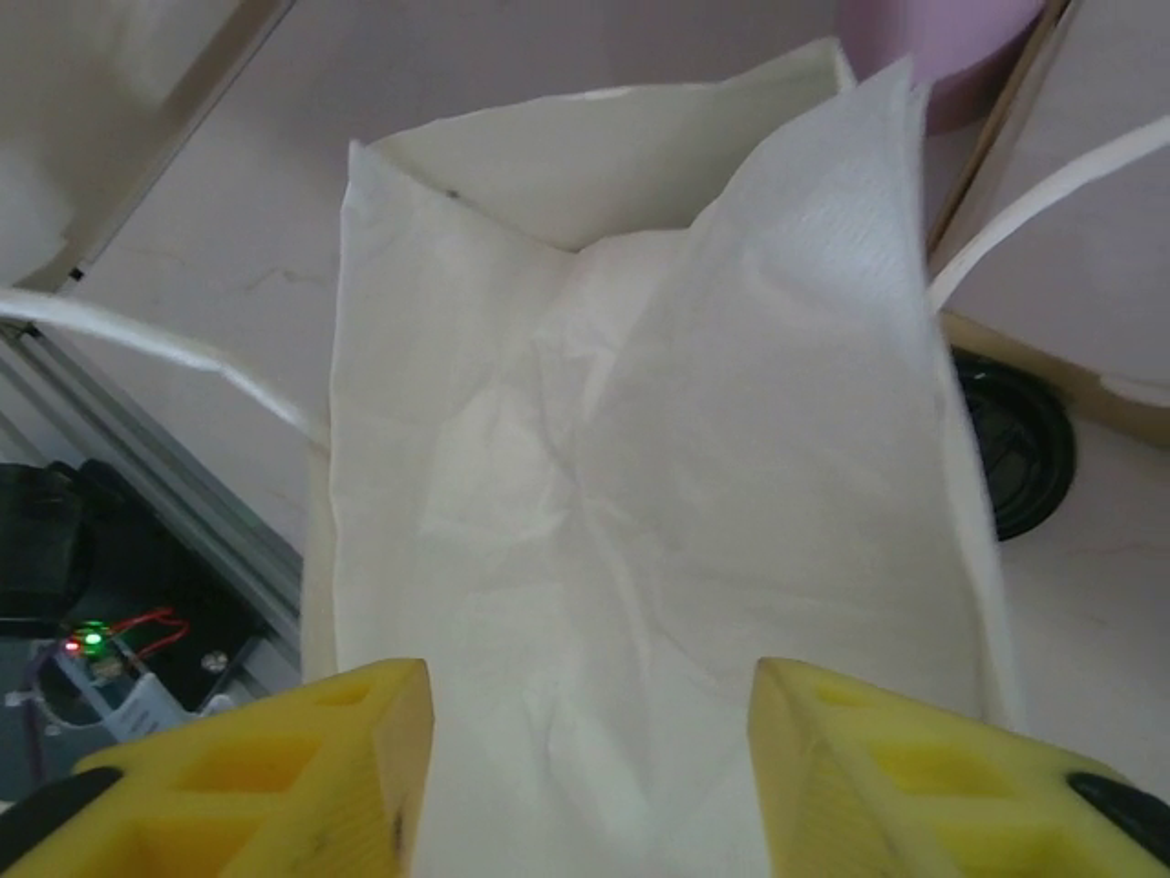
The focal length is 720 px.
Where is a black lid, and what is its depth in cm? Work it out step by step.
Position in the image: (1011, 443)
Edges: (1006, 365), (1044, 519)
Size in pixels = √((1044 - 1006)² + (519 - 365)²) = 159 px
Real size ≈ 7.4 cm
Distance from the camera = focal length · real size / size in pixels = 720 · 7.4 / 159 = 33.5 cm
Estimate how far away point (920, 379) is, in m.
0.127
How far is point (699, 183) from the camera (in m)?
0.188
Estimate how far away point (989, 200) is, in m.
0.358
